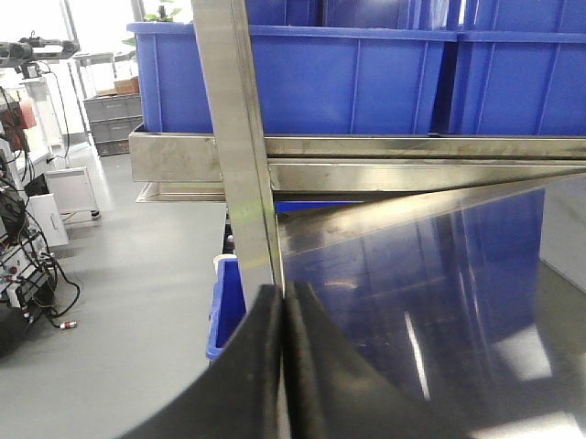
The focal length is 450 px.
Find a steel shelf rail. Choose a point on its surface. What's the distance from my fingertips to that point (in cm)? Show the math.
Where the fingertips would meet: pixel (284, 312), depth ≈ 12.0 cm
Steel shelf rail: pixel (412, 165), depth ≈ 64.2 cm
Ahead = object depth - fingertip depth = 64.2 - 12.0 = 52.2 cm
Right of the fingertips ≈ 18.2 cm
Down from the fingertips ≈ -7.9 cm
Distance = √(ahead² + right² + down²) = √(52.2² + 18.2² + (-7.9)²) = 55.8 cm
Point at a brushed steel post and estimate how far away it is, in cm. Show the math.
Location: (233, 137)
Edges: (218, 155), (265, 148)
Apparent span = √((265 - 218)² + (155 - 148)²) = 48 px
True span ≈ 6.4 cm
Distance from the camera = focal length × true span / apparent span = 450 × 6.4 / 48 = 60.0 cm
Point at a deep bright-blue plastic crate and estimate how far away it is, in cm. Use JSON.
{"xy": [302, 82], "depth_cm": 67.7}
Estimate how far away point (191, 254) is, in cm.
224.3
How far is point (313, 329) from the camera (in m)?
0.09
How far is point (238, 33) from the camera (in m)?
0.56
